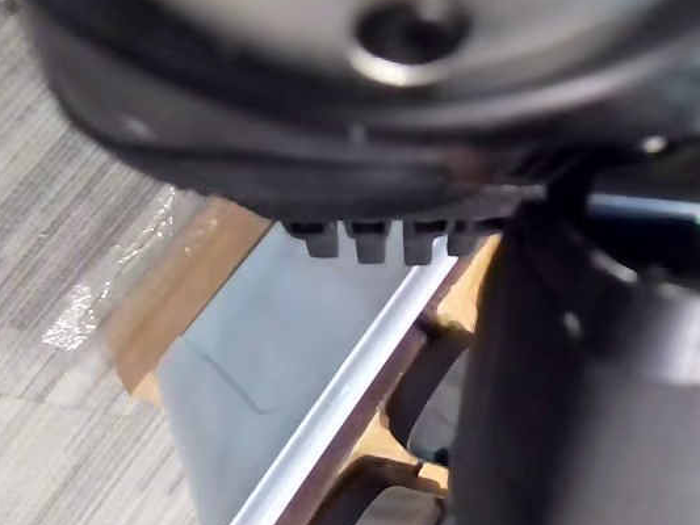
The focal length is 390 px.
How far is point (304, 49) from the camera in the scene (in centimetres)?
4.4

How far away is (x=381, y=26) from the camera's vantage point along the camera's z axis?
0.042 m

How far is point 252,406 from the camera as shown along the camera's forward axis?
1.340 ft

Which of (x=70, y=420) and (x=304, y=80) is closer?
(x=304, y=80)

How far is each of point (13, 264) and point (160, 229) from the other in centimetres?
21.2

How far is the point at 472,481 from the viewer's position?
0.057 m

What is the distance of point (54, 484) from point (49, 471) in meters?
0.041

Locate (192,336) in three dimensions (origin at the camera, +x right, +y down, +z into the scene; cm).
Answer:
(-21.7, 10.4, 56.3)

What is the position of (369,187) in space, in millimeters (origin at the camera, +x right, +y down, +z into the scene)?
(3, -10, 54)

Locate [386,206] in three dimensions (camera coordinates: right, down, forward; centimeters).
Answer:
(0.6, -0.9, 6.3)

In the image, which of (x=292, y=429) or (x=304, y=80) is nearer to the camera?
(x=304, y=80)

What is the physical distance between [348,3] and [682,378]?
51 millimetres

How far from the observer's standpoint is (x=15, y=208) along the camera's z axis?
0.633 meters

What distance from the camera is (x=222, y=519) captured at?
0.363 m

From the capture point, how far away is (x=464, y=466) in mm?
59

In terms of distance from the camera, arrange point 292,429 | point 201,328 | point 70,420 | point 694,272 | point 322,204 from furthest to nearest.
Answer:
1. point 70,420
2. point 201,328
3. point 292,429
4. point 322,204
5. point 694,272

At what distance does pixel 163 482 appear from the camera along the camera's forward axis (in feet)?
3.406

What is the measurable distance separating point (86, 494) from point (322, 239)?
110.3 cm

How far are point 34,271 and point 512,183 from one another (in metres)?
0.819

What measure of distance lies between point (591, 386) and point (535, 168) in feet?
0.091

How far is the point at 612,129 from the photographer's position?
0.044m

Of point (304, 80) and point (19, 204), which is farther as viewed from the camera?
point (19, 204)

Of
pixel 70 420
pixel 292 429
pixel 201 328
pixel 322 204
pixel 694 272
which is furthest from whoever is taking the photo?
pixel 70 420
